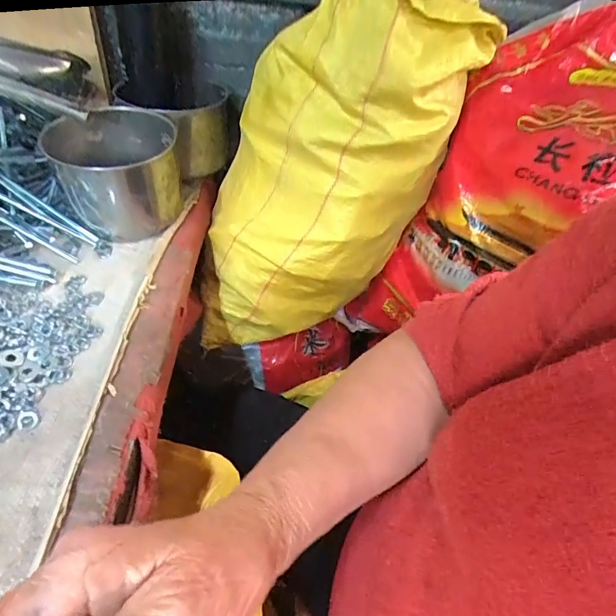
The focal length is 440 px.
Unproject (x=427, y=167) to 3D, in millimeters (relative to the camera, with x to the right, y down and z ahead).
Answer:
(135, -159, 501)

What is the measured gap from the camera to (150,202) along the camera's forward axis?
18.76 inches

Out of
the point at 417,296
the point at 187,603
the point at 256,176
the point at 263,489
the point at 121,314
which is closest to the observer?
the point at 187,603

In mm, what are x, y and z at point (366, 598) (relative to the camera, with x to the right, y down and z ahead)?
(34, 169, 258)

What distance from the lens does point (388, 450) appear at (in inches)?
10.98

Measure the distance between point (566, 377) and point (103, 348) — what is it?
0.350 metres

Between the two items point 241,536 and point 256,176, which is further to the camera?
point 256,176

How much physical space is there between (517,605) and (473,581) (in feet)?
0.081

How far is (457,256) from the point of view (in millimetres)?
520

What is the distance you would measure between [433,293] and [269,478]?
0.388 m

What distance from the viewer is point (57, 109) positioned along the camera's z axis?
16.54 inches

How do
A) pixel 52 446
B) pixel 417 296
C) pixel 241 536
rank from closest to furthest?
pixel 241 536, pixel 52 446, pixel 417 296

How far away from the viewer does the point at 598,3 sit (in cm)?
54.3

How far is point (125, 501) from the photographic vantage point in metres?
0.312

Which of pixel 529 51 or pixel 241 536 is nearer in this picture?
pixel 241 536

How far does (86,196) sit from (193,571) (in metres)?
0.402

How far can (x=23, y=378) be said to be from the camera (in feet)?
1.163

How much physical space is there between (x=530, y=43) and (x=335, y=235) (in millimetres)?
346

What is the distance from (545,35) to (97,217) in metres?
0.572

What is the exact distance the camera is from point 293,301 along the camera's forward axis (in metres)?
0.566

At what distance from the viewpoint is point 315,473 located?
23.8cm

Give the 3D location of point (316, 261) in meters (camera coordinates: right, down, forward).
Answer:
(0.010, -0.054, 0.513)

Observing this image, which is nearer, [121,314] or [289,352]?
[121,314]
